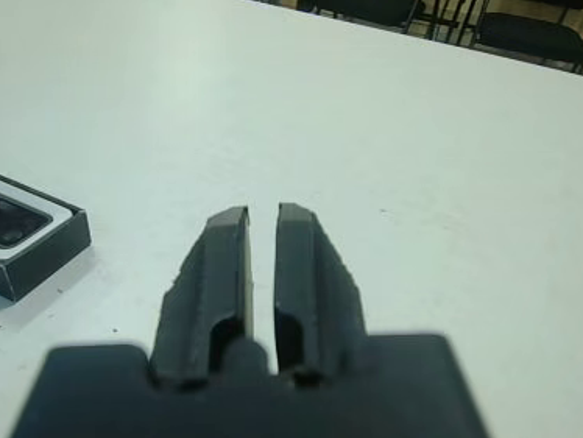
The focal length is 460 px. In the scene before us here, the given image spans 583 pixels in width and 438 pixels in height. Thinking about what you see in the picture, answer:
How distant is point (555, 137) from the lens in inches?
16.22

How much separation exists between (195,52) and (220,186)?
248mm

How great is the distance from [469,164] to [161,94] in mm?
252

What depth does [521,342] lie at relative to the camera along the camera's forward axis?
21.9 cm

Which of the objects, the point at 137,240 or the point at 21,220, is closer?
the point at 21,220

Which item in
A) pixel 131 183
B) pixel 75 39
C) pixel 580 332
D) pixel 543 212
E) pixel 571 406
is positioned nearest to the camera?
pixel 571 406

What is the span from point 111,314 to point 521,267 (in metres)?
0.217

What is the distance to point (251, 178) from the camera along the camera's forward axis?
30.1 cm

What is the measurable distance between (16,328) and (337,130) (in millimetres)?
267

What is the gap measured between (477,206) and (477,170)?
50 millimetres

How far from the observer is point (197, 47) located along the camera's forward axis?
492 mm

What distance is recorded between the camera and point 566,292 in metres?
0.252

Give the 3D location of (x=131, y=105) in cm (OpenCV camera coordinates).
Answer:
(-12.7, -9.0, 36.3)

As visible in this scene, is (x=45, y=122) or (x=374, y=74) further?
(x=374, y=74)

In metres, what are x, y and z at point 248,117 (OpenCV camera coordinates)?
(-0.035, -0.081, 0.372)

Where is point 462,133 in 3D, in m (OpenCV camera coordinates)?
(0.141, -0.071, 0.398)

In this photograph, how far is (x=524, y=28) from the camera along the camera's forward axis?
214.9 cm

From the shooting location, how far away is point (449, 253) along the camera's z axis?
10.47 inches

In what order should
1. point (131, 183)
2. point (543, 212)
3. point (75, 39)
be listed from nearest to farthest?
1. point (131, 183)
2. point (543, 212)
3. point (75, 39)

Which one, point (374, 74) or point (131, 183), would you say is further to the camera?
point (374, 74)

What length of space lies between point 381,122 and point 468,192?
0.105 m

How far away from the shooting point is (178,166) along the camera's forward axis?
302 mm

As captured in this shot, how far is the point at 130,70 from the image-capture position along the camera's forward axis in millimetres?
417
